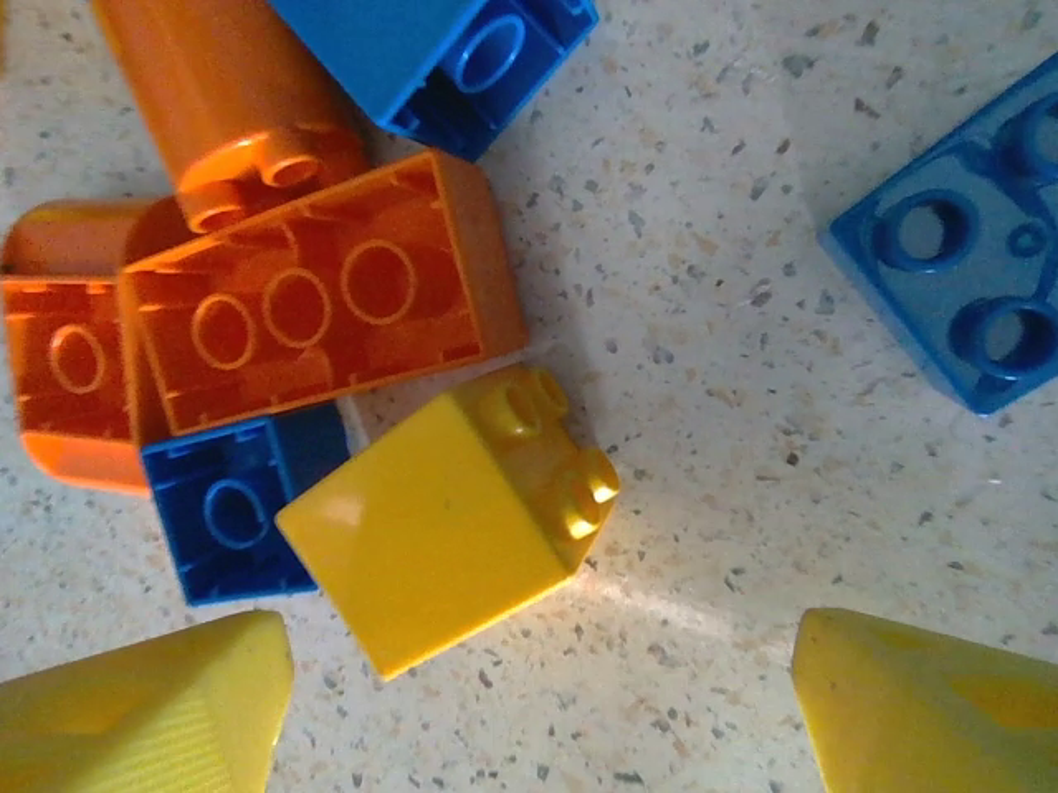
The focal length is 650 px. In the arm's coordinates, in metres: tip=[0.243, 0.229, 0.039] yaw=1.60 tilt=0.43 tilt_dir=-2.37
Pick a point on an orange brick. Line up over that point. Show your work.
Orange brick: at (306, 314)
Going straight down, the gripper lands at: (588, 564)
Offset right in the image ≈ -0.044 m
Offset up in the image ≈ 0.047 m
Image right, in the arm's axes = (cos(yaw), sin(yaw)) = (cos(1.60), sin(1.60)) = (-0.029, 1.000)
Image up, in the arm's axes = (-sin(yaw), cos(yaw)) = (-1.000, -0.029)
Move = offset right · image right + offset up · image up = -0.044 · (-0.029, 1.000) + 0.047 · (-1.000, -0.029) = (-0.046, -0.045) m
New position = tip + move = (0.243, 0.229) + (-0.046, -0.045) = (0.197, 0.184) m
Distance to move = √((-0.046)² + (-0.045)²) = 0.064 m
Lined up to begin with (within 0.02 m)? 0.064 ≥ 0.02, so no
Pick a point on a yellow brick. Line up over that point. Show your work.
Yellow brick: at (447, 529)
Going straight down, the gripper lands at: (588, 564)
Offset right in the image ≈ -0.014 m
Offset up in the image ≈ 0.016 m
Image right, in the arm's axes = (cos(yaw), sin(yaw)) = (cos(1.60), sin(1.60)) = (-0.029, 1.000)
Image up, in the arm's axes = (-sin(yaw), cos(yaw)) = (-1.000, -0.029)
Move = offset right · image right + offset up · image up = -0.014 · (-0.029, 1.000) + 0.016 · (-1.000, -0.029) = (-0.016, -0.014) m
New position = tip + move = (0.243, 0.229) + (-0.016, -0.014) = (0.227, 0.215) m
Distance to move = √((-0.016)² + (-0.014)²) = 0.021 m
Lined up to begin with (within 0.02 m)? 0.021 ≥ 0.02, so no
